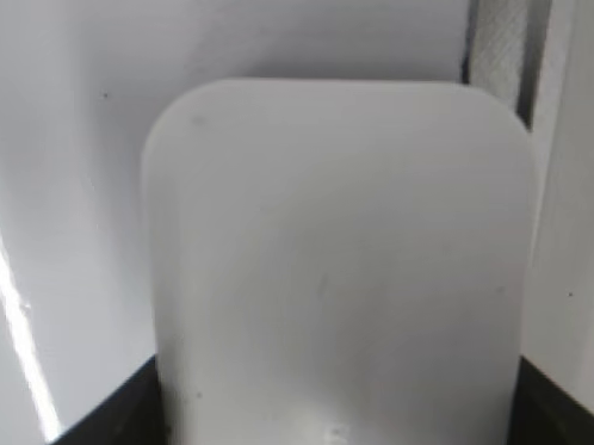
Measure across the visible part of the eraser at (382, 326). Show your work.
Real size ≈ 5.9 cm
Edge pixels: (156, 326), (519, 326)
Apparent size = 519 − 156 = 363 px
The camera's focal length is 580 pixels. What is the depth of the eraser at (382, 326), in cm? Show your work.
Distance = focal length × real size / apparent size = 580 × 5.9 / 363 = 9.4 cm
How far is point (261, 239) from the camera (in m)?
0.09
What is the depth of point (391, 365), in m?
0.10
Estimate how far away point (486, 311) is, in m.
0.09
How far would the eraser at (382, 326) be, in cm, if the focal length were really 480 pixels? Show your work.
Distance = focal length × real size / apparent size = 480 × 5.9 / 363 = 7.8 cm
